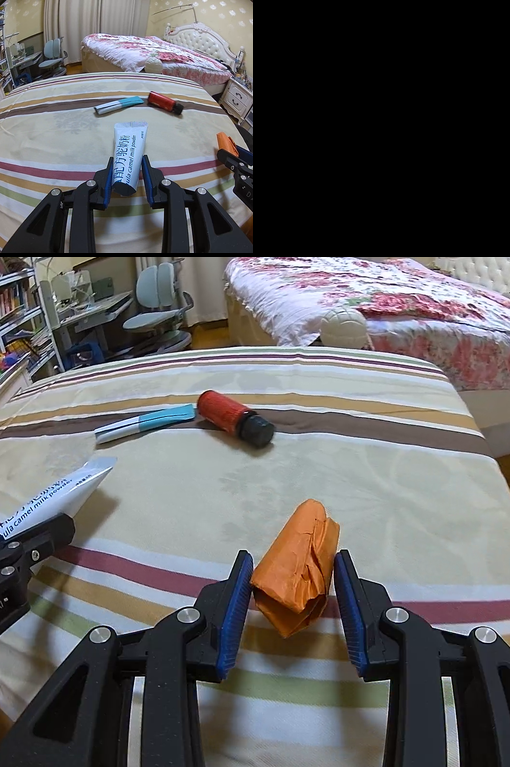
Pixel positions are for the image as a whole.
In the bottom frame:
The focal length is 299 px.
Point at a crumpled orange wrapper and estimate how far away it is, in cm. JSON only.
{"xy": [298, 565], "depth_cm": 10.7}
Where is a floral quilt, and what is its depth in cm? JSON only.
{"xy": [415, 299], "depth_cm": 61.4}
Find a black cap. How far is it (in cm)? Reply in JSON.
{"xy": [257, 431], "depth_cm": 20.0}
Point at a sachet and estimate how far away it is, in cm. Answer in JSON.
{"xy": [61, 498], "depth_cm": 13.3}
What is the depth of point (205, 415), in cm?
22.4
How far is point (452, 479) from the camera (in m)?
0.19
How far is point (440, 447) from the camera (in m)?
0.21
